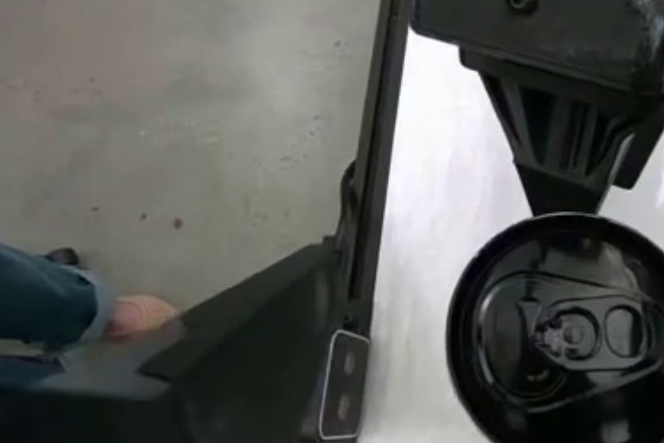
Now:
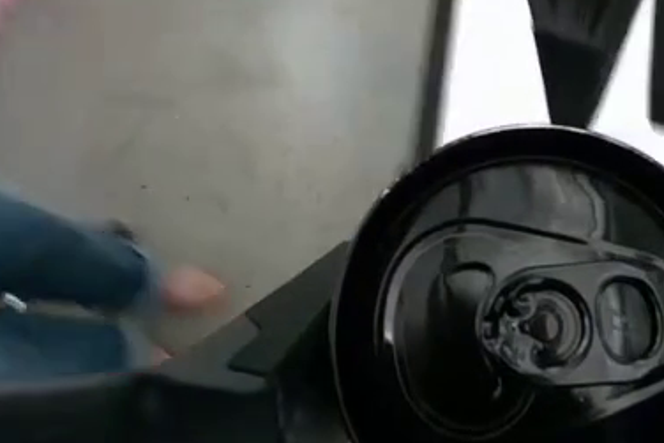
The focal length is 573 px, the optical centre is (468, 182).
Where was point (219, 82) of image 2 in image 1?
[178, 93]
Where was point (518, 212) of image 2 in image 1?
moved
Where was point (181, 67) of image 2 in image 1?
[137, 79]
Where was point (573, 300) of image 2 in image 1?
moved
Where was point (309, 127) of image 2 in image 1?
[275, 140]
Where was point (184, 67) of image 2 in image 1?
[140, 79]
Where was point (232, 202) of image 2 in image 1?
[190, 221]
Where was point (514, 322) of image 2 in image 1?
moved
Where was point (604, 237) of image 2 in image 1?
moved
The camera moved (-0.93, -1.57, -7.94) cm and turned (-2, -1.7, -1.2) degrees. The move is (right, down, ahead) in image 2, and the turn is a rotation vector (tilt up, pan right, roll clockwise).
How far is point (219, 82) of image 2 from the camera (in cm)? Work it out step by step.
Match in image 1: (178, 93)
Lens distortion: small
Without the rotation = (178, 93) rotated by (2, 1.7, 1.2) degrees = (199, 68)
Parallax in x = 199 - 219 = -20 px
Pixels from centre = 199 - 468 = -269 px
Depth = (focal length × move right - pixels from centre × move ahead) / parallax = (573 × (-0.93) - (-269) × (-7.94)) / (-20) = (-532.89 - 2135.86) / (-20) = -2668.75 / (-20) = 133.4 cm
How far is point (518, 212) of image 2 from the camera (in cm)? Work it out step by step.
Match in image 1: it moved, so can't triangulate
Depth ≈ 8.2 cm
